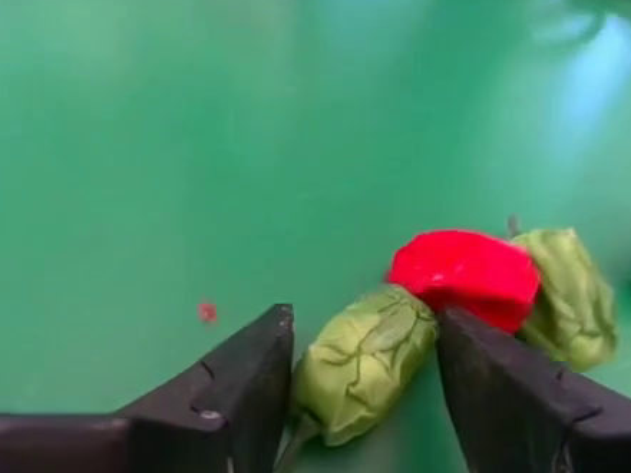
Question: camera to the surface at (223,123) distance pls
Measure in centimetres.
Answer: 16.8 centimetres

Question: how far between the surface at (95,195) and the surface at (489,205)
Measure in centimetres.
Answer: 12.7 centimetres

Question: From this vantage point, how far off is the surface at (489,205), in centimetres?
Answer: 15.9 centimetres

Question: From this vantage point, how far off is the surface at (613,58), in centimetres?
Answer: 25.5 centimetres

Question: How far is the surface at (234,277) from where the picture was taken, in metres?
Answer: 0.125 metres

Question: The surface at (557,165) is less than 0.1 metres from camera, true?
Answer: No

